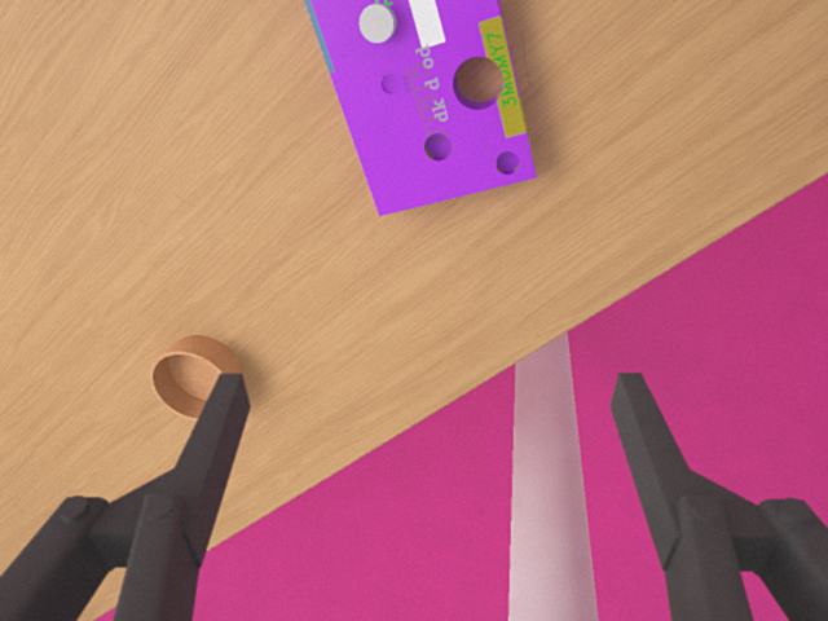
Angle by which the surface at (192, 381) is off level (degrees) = 0
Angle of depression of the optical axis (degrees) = 59
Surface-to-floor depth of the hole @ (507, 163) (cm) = 0.8
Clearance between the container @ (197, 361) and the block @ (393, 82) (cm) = 18.1
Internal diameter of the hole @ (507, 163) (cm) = 1.4
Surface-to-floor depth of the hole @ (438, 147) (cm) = 0.9
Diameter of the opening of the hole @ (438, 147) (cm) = 1.7
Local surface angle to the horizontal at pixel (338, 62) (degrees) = 0
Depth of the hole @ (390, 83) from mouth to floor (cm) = 0.3
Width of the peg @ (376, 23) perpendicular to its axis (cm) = 1.9
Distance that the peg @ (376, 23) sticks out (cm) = 0.9
